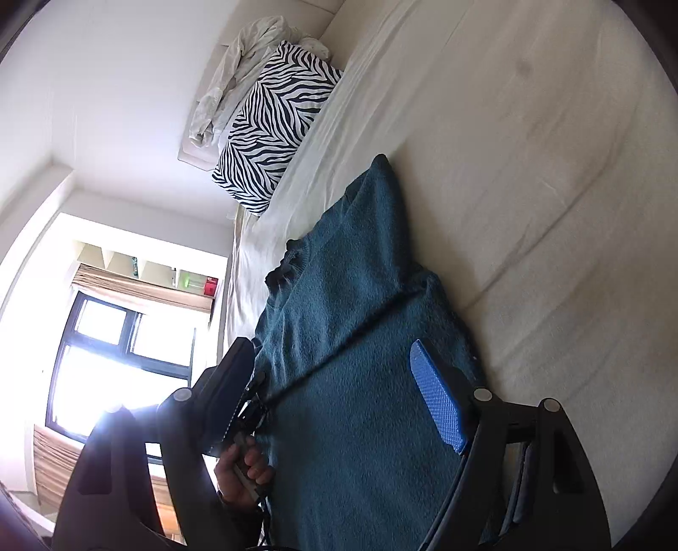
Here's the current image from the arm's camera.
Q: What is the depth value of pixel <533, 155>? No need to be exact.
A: about 12 cm
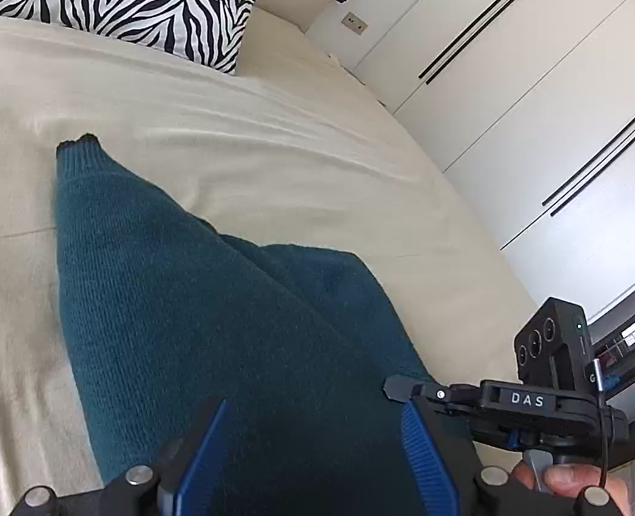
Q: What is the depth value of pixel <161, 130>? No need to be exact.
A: about 33 cm
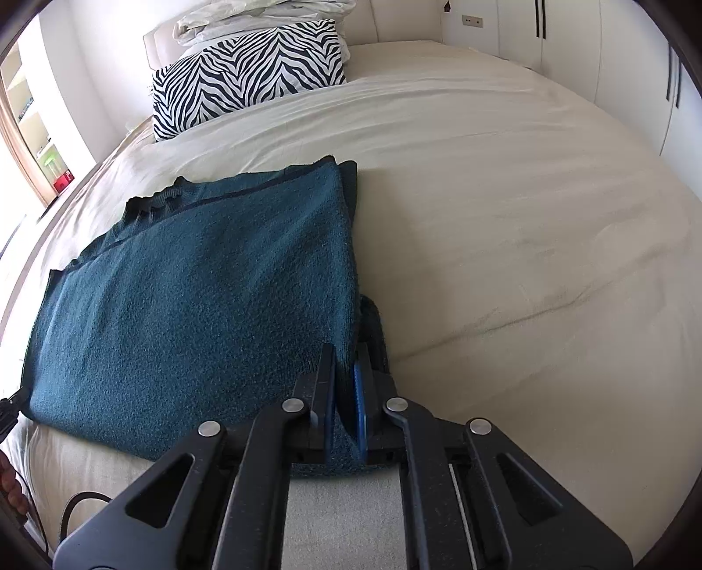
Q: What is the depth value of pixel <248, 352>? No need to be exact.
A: about 14 cm
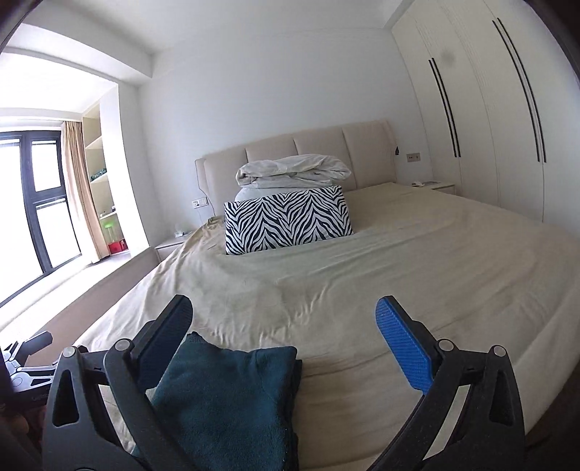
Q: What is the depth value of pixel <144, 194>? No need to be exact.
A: about 202 cm
